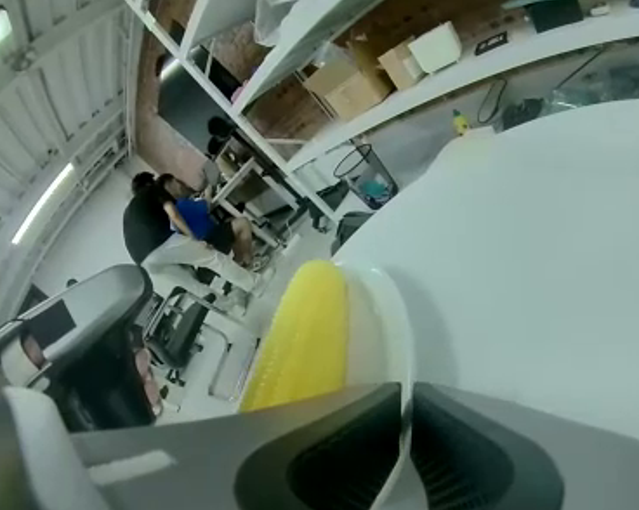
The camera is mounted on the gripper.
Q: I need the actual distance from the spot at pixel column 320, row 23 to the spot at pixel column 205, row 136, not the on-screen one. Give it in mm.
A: 1544
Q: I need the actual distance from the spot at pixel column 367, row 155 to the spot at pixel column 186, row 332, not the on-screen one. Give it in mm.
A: 1359
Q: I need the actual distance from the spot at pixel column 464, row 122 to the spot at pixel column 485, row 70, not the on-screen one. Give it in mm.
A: 326
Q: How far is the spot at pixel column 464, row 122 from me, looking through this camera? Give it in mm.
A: 849
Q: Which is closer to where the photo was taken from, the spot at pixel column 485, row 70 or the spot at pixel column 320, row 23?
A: spot at pixel column 485, row 70
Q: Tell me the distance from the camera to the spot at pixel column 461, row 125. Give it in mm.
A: 863
